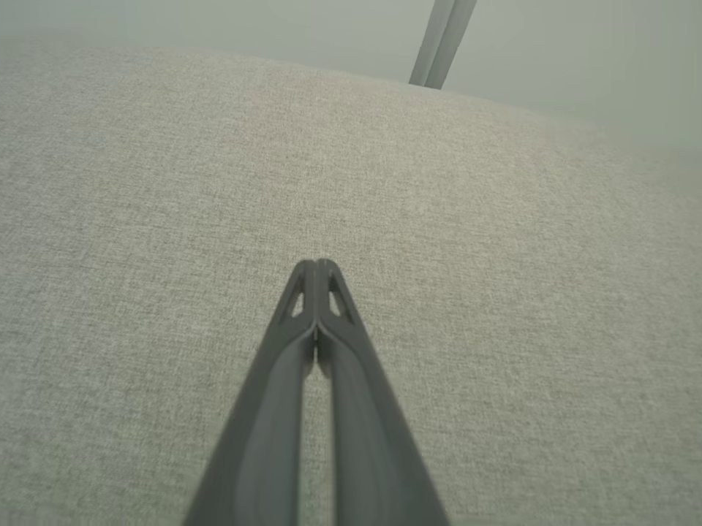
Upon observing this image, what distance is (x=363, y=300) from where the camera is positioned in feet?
0.562

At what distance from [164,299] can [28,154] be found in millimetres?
137

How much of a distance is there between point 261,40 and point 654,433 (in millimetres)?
730

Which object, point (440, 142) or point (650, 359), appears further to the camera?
point (440, 142)

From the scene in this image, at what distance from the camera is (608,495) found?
149 mm

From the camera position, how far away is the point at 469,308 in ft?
0.602

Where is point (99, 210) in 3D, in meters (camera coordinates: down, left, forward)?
(-0.027, 0.129, 0.166)

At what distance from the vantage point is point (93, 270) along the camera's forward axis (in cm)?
14.6

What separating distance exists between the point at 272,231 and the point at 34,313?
4.37 inches

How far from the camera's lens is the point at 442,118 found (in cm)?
32.2

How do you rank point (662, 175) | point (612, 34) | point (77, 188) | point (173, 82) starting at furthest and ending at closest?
point (612, 34), point (662, 175), point (173, 82), point (77, 188)

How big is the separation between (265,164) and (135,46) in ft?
0.770

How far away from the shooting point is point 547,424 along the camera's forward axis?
0.158 metres

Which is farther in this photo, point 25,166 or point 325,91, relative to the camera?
point 325,91

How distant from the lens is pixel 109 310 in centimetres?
13.8

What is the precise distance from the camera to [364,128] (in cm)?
27.5

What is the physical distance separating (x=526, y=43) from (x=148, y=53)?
2.154 ft

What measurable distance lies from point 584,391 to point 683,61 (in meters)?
0.855

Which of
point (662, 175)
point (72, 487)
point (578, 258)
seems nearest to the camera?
point (72, 487)

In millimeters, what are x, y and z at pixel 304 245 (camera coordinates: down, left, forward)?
(-10, 24, 184)

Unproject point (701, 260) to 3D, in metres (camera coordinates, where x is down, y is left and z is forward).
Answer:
(-0.002, -0.236, 0.258)

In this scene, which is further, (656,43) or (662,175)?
(656,43)

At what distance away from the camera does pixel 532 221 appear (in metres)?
0.239
